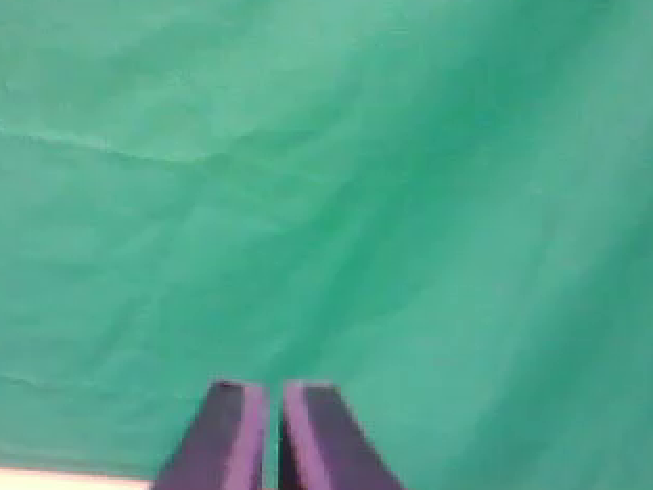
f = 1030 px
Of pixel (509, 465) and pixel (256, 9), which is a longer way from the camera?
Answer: pixel (509, 465)
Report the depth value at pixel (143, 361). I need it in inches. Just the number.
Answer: 40.5
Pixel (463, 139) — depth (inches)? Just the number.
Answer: 38.9
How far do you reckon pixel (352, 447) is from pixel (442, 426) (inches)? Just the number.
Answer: 40.0
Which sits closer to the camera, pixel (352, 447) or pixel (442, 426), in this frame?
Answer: pixel (352, 447)
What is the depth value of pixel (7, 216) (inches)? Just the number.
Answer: 37.7
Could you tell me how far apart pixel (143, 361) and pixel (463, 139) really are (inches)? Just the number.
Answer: 15.1
